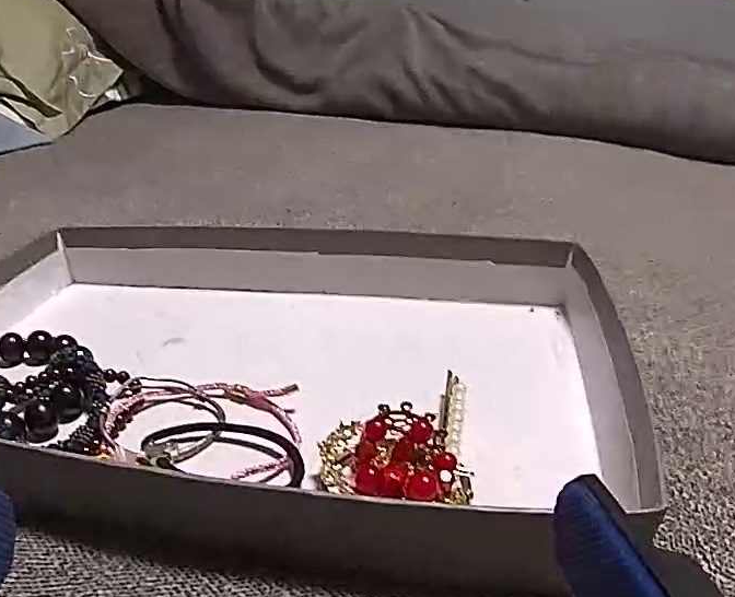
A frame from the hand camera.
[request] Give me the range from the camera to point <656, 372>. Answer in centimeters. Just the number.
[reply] 29.0
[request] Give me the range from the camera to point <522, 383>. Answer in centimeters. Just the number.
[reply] 27.8
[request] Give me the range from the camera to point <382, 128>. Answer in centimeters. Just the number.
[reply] 82.4
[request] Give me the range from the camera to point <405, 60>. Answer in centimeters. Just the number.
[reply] 88.4
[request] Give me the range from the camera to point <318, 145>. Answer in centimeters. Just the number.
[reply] 73.7
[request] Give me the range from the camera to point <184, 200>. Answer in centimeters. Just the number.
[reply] 54.9
